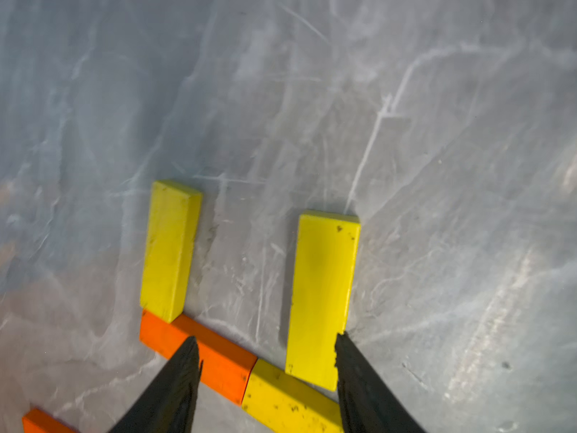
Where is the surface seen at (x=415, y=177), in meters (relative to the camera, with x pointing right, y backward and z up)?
(0.060, -0.121, 0.017)

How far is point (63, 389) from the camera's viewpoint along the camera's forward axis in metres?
0.25

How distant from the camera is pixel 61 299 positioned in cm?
22.5

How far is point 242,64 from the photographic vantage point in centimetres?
13.3

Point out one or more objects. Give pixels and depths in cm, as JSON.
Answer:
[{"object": "slanted yellow block", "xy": [322, 296], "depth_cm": 13.0}]

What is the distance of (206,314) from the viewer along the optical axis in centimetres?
17.3

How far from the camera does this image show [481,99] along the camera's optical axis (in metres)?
0.11

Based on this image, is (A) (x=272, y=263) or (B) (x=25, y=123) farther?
(B) (x=25, y=123)

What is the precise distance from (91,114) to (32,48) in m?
0.08

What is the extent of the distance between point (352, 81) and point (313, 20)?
0.114 feet

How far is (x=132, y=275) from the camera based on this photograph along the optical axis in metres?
0.19

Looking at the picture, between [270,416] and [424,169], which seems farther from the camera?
[270,416]

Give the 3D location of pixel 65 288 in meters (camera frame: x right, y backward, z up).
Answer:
(-0.218, -0.219, -0.066)

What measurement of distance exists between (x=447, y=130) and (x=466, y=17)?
1.64 inches

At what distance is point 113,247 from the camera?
0.19m

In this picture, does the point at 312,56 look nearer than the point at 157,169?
Yes

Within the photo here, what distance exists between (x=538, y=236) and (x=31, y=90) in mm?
347

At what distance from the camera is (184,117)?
149 mm
